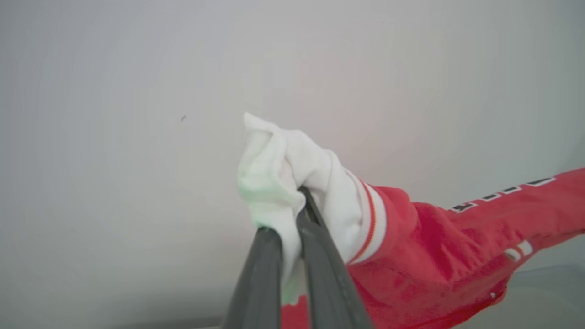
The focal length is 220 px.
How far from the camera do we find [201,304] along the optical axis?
449 mm

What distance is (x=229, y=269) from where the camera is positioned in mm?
419

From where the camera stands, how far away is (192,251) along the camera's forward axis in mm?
388

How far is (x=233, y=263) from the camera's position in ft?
1.356

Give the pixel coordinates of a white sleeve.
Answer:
(283, 160)

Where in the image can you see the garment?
(434, 246)

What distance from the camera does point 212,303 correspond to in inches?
17.97

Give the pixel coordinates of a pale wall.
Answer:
[136,91]
